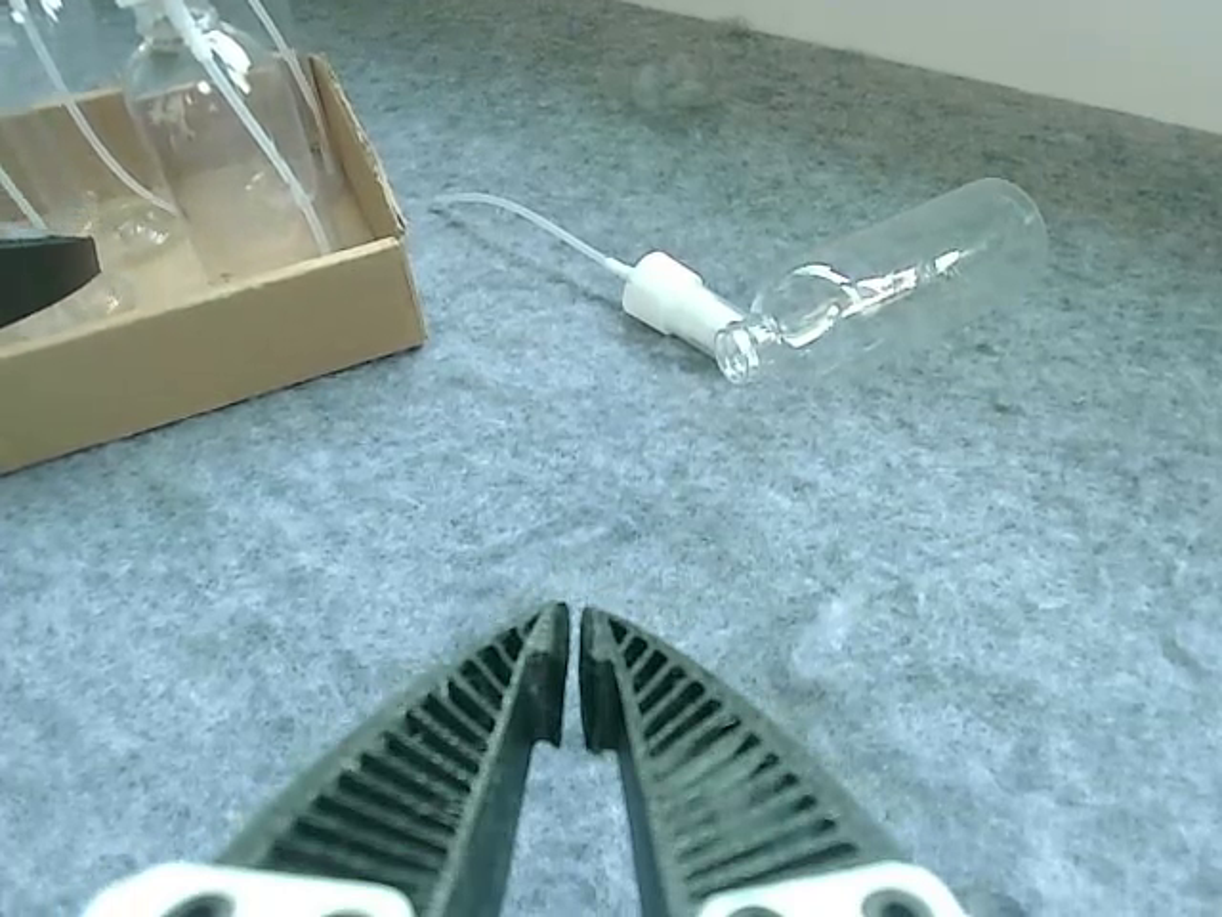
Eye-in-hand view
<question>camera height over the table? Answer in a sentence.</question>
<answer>The camera is 18.9cm above the table.</answer>
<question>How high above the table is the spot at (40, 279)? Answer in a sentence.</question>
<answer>The spot at (40, 279) is 5.5cm above the table.</answer>
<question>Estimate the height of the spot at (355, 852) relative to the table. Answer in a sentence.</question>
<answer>Relative to the table, the height of the spot at (355, 852) is 10.3cm.</answer>
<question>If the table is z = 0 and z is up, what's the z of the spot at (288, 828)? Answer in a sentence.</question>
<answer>The spot at (288, 828) is 10.7cm above the table.</answer>
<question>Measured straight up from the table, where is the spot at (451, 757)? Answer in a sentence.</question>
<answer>Relative to the table, the height of the spot at (451, 757) is 9.5cm.</answer>
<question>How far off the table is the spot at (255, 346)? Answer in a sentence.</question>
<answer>Relative to the table, the height of the spot at (255, 346) is 2.1cm.</answer>
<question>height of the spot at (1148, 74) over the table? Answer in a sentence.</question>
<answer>Relative to the table, the height of the spot at (1148, 74) is 1.7cm.</answer>
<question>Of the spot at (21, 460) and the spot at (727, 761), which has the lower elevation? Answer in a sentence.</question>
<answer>Of the spot at (21, 460) and the spot at (727, 761), the spot at (21, 460) is lower.</answer>
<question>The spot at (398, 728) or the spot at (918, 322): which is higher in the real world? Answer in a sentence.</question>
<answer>Of the spot at (398, 728) and the spot at (918, 322), the spot at (398, 728) is higher.</answer>
